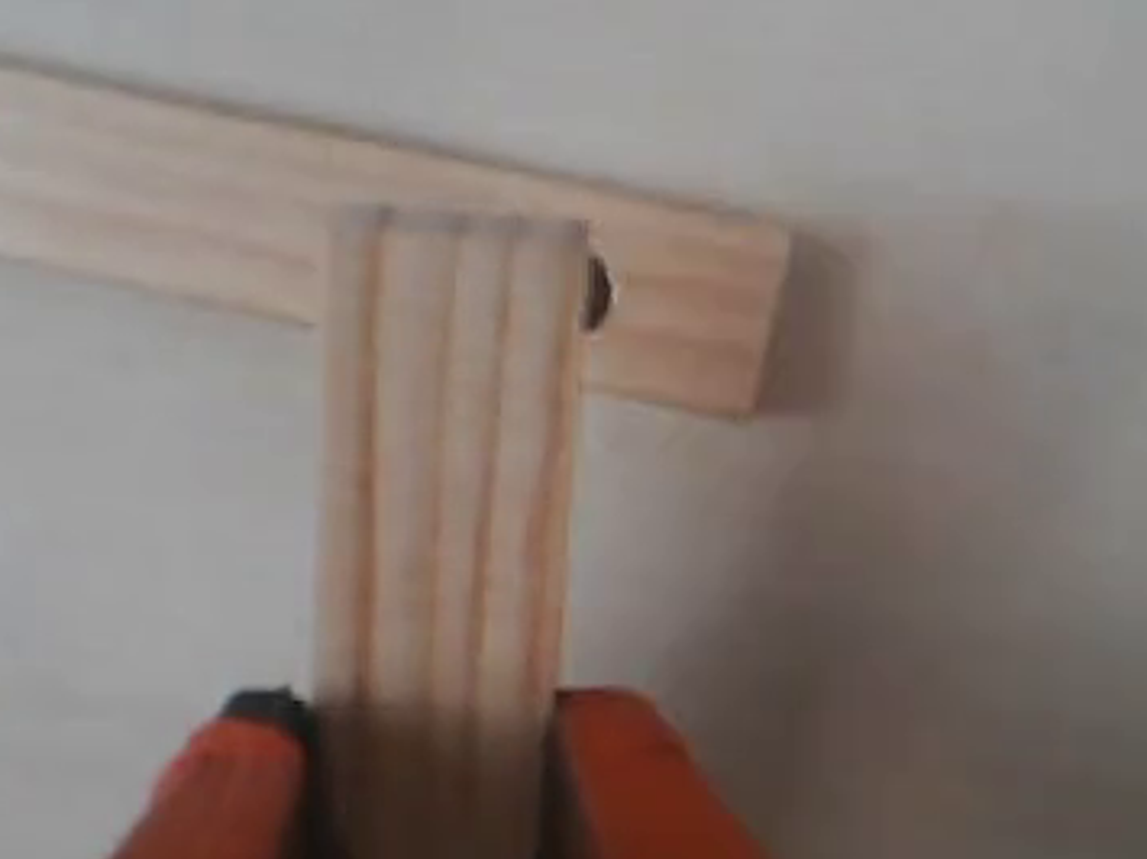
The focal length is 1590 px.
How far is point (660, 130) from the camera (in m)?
0.144
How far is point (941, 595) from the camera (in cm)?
14.5
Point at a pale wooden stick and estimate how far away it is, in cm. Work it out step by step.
Pixel: (453, 314)
Edge pixels: (323, 716), (539, 731)
Apparent size = sqrt((539 - 323)^2 + (731 - 716)^2) = 217 px
Physical size ≈ 1.4 cm
Distance = focal length * physical size / apparent size = 1590 * 1.4 / 217 = 10.3 cm
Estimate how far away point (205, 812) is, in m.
0.094
